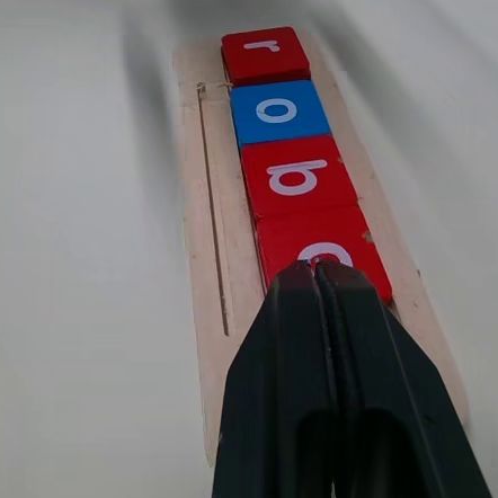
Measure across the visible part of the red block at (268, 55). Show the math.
Real size ≈ 3.0 cm
Edge pixels: (224, 61), (304, 51)
Size in the image = √((304 − 224)² + (61 − 51)²) = 81 px
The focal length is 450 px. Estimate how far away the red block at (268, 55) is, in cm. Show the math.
Distance = focal length × real size ÷ size in the image = 450 × 3.0 ÷ 81 = 16.7 cm
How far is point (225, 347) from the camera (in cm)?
11.5
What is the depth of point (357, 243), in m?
0.114
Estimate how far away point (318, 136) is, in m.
0.138
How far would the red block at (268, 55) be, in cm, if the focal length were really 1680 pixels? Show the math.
Distance = focal length × real size ÷ size in the image = 1680 × 3.0 ÷ 81 = 62.2 cm
